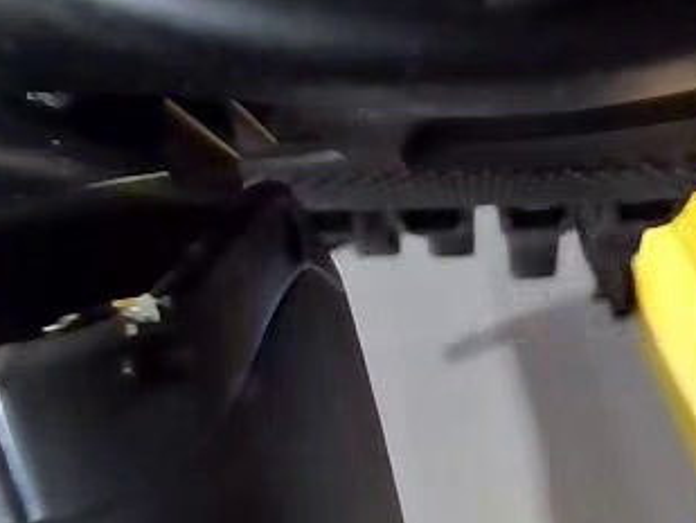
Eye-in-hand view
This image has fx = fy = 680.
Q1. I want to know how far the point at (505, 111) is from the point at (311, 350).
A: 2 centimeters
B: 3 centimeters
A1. B

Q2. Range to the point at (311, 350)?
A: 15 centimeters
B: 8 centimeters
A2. B

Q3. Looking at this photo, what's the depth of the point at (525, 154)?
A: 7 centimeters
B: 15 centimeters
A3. A

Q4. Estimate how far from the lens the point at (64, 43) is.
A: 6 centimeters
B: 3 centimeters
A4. A

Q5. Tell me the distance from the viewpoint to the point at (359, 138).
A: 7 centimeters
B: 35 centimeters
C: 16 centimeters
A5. A

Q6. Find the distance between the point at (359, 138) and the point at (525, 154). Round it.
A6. 2 centimeters

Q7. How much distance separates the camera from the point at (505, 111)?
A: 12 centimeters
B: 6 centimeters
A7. B

